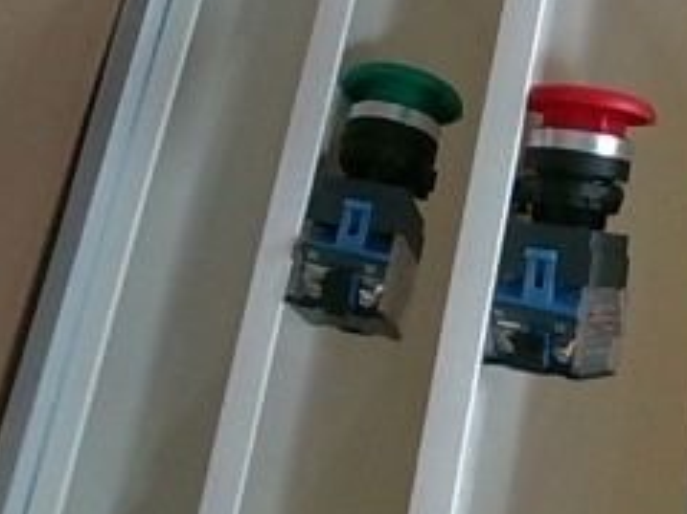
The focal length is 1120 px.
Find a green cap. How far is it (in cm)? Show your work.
Location: (398, 84)
Opposite edges: (344, 74), (461, 105)
Apparent span = √((461 - 344)² + (105 - 74)²) = 121 px
Actual span ≈ 3.6 cm
Distance from the camera = focal length · actual span / apparent span = 1120 · 3.6 / 121 = 33.3 cm
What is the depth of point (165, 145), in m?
0.367
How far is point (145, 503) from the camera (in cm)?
36.0
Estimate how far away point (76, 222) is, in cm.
35.2
